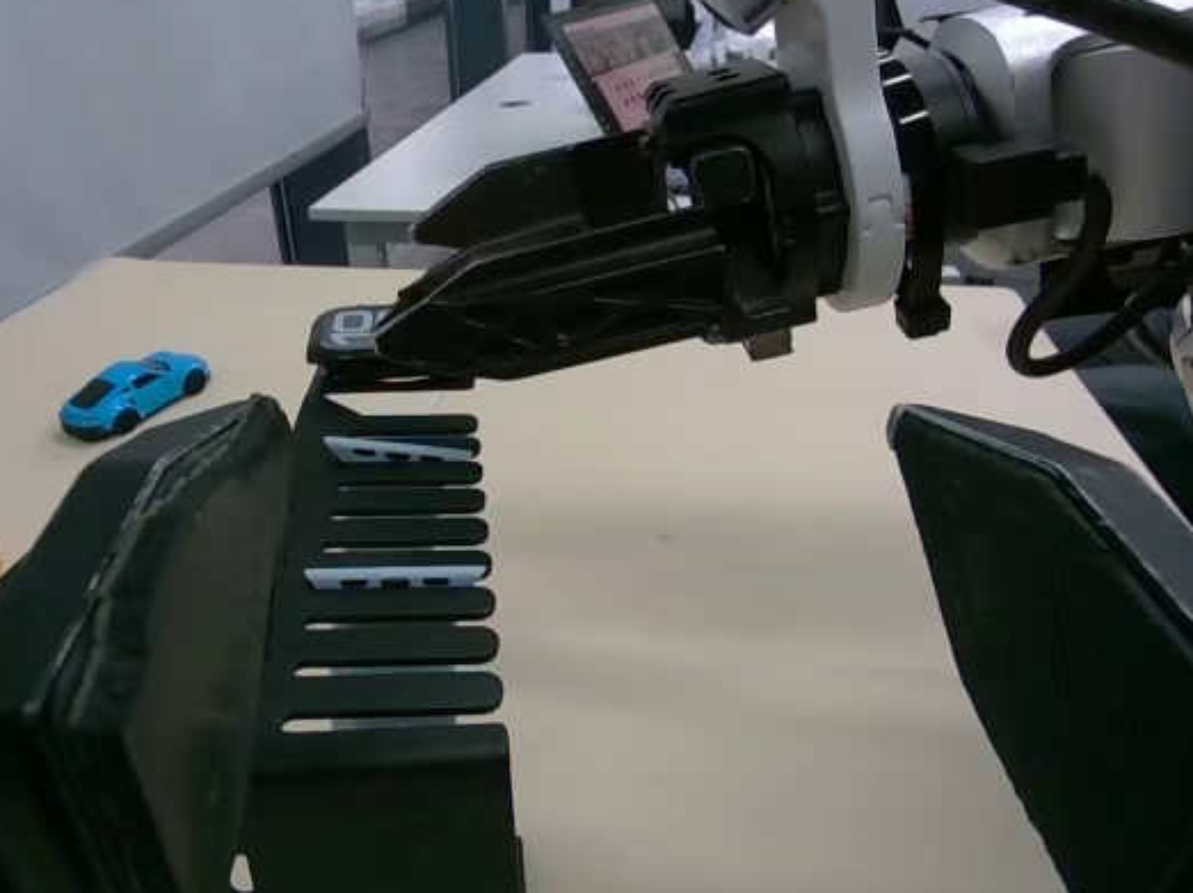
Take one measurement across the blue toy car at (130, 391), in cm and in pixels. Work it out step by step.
Physical size ≈ 9.7 cm
Endpoints: (64, 429), (194, 356)
Size in the image = √((194 - 64)² + (429 - 356)²) = 149 px
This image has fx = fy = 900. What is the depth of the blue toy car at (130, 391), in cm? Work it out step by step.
Depth = focal length × physical size / size in the image = 900 × 9.7 / 149 = 58.6 cm
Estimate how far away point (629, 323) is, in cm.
18.5
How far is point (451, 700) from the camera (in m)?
0.146
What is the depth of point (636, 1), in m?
1.191
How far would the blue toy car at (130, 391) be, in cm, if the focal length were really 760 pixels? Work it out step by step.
Depth = focal length × physical size / size in the image = 760 × 9.7 / 149 = 49.5 cm
